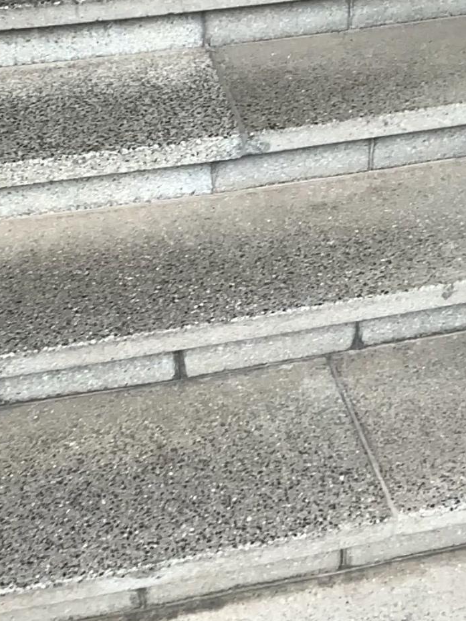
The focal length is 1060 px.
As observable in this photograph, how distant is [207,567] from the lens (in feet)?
4.97

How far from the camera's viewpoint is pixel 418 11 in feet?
7.07

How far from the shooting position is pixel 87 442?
1.67m

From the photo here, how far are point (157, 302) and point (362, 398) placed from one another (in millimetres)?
368

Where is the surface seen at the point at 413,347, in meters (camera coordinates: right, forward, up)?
(0.31, 1.82, -0.06)

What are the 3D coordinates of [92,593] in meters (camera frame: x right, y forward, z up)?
(-0.20, 1.51, -0.39)

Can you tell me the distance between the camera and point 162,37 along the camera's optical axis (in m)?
2.06

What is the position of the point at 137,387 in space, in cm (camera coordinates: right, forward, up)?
(-16, 175, -13)

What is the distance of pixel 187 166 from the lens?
189 cm

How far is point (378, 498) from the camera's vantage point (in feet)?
5.14

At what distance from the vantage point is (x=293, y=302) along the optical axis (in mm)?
1708

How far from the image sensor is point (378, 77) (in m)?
2.01

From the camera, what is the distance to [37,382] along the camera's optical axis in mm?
1664
